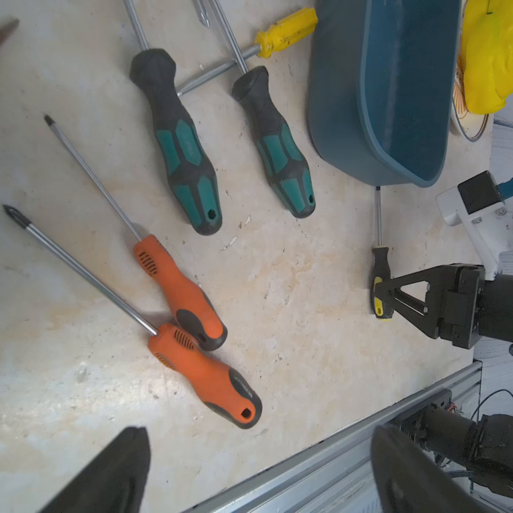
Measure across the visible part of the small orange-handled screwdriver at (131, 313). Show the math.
Actual size ≈ 19.7 cm
Endpoints: (3, 206), (258, 419)
Size in pixels = √((258 − 3)² + (419 − 206)²) = 332 px
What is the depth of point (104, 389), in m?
0.174
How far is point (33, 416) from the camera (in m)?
0.153
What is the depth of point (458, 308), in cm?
25.0
